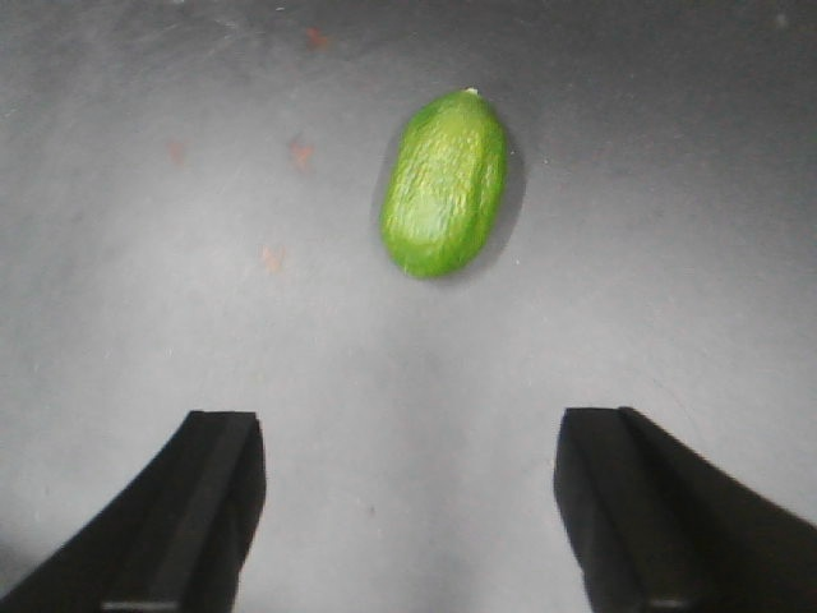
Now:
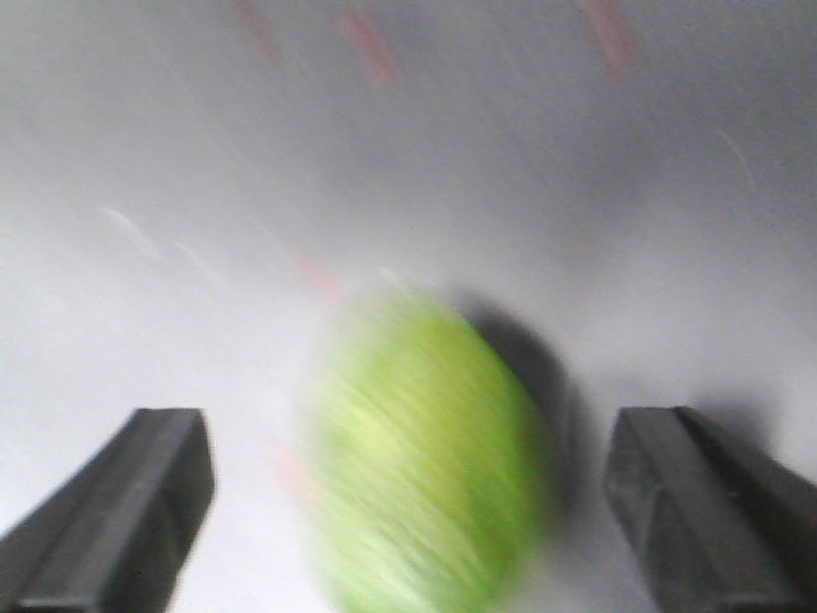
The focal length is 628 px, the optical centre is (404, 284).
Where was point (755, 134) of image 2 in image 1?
out of view
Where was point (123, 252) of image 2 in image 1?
[186, 18]
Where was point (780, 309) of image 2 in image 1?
[560, 60]
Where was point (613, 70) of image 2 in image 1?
out of view
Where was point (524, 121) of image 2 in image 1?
out of view
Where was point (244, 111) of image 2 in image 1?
out of view
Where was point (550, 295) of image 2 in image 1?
[457, 52]
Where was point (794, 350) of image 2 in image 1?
[564, 78]
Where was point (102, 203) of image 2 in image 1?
out of view
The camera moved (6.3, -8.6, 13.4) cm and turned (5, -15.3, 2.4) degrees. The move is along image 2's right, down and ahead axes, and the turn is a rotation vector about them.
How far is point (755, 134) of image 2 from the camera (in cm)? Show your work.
Match in image 1: out of view, so can't triangulate
Depth by eye ~ 13.6 cm
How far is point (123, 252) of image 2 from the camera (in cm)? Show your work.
Match in image 1: (186, 18)
Lens distortion: small
Without the rotation = (186, 18) rotated by (-5, 15.3, -2.4) degrees = (357, 98)
Disparity in x = 357 - 123 = 234 px
Pixels from centre = 357 - 404 = -47 px
Depth = (focal length * move right - pixels from centre * move ahead) / disparity = (628 * 6.3 - (-47) * 13.4) / 234 = (3956.4 - (-629.8)) / 234 = 4586.2 / 234 = 19.6 cm
